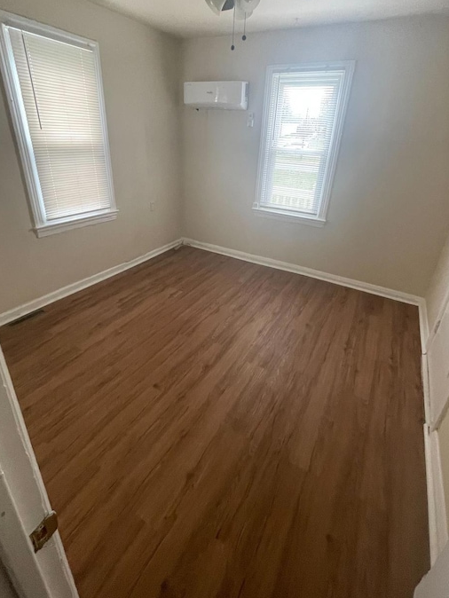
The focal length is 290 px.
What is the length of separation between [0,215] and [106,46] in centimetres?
174

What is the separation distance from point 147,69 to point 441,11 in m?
2.60

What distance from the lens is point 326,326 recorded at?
8.41 feet

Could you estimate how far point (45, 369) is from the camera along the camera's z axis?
2.05 meters

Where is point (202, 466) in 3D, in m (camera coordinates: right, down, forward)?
(-0.10, 0.82, 1.55)

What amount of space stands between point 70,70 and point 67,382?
244cm

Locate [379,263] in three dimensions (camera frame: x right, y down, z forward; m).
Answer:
(1.63, -0.39, 2.97)

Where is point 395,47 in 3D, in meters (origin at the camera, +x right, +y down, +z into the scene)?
(1.43, -2.12, 2.17)

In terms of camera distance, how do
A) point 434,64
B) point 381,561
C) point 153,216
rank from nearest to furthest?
1. point 381,561
2. point 434,64
3. point 153,216

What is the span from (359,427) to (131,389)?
140cm

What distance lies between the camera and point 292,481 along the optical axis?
150 centimetres

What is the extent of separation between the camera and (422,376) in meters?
2.10

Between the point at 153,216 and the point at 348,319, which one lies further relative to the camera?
the point at 153,216

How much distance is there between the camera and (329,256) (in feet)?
10.6

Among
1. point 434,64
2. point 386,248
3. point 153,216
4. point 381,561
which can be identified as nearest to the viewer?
point 381,561

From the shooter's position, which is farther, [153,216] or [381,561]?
[153,216]

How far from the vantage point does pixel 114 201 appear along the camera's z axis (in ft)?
9.77

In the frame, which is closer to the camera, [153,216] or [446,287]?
[446,287]

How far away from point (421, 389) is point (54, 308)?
300 centimetres

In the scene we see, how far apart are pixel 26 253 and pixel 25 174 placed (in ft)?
2.11

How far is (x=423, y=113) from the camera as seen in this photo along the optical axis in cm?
226

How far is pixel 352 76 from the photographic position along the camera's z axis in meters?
2.39

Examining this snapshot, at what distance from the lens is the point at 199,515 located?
138cm
